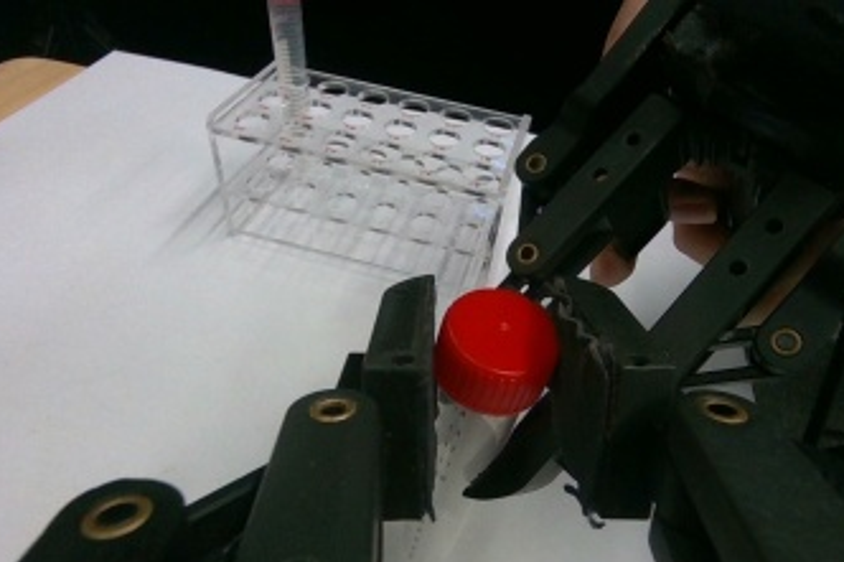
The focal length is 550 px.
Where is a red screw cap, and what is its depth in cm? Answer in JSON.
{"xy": [494, 349], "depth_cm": 8.8}
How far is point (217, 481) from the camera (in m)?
0.22
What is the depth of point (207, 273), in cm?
30.1
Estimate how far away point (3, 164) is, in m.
0.35
